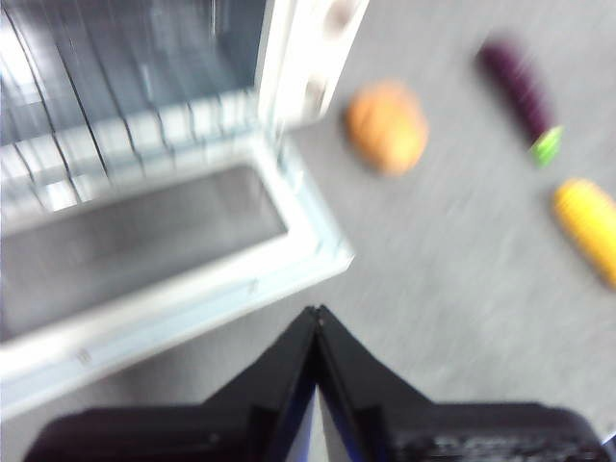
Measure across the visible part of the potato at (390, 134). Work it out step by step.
Real size ≈ 9.2 cm
Endpoints: (367, 87), (408, 169)
Apparent size = √((408 - 367)² + (169 - 87)²) = 92 px
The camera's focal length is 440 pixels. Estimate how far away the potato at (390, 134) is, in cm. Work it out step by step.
Distance from the camera = focal length × real size / apparent size = 440 × 9.2 / 92 = 44.0 cm
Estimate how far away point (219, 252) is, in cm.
38.7
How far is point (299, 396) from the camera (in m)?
0.094
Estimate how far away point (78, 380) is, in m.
0.286
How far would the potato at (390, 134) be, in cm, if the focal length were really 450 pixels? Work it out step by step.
Distance from the camera = focal length × real size / apparent size = 450 × 9.2 / 92 = 45.0 cm
